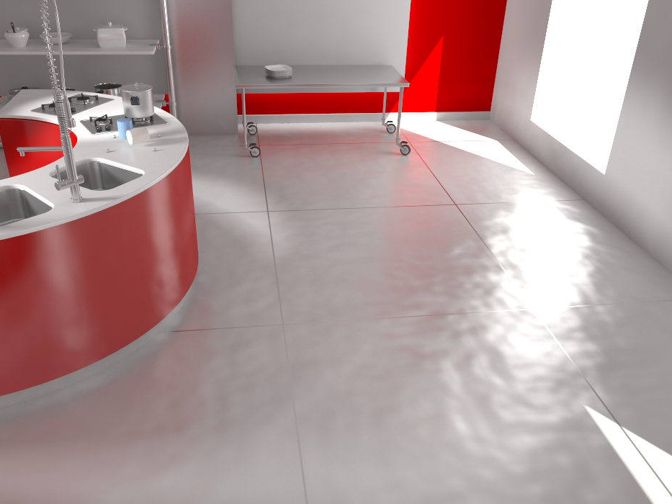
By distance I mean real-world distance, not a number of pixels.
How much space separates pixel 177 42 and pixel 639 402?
4.90 m

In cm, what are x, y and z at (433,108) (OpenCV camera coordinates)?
(108, -158, 703)

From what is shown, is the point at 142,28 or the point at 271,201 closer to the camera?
the point at 271,201

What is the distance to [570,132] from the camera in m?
5.89

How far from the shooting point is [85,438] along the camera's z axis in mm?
2819

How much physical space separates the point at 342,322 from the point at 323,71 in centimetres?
320

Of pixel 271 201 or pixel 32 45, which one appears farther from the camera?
pixel 32 45

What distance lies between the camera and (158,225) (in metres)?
3.24

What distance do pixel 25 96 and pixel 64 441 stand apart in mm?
2611

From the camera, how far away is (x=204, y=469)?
8.80 feet

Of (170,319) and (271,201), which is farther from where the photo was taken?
(271,201)

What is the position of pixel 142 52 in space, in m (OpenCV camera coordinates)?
(-1.66, -1.71, 5.47)

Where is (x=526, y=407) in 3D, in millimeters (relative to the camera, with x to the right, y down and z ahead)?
(916, 751, 3073)

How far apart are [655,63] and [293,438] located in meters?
3.47

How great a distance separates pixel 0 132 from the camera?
13.2 ft

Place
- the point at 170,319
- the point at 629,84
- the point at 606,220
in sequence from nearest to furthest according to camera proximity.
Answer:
the point at 170,319 → the point at 629,84 → the point at 606,220

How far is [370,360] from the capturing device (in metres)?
3.36

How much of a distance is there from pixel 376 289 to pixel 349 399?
1023mm

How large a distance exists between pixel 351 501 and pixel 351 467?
6.9 inches

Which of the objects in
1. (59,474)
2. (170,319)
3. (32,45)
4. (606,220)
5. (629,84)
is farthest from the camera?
(32,45)

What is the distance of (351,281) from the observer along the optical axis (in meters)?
4.04

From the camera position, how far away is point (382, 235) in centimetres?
462

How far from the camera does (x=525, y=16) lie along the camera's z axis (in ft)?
20.3
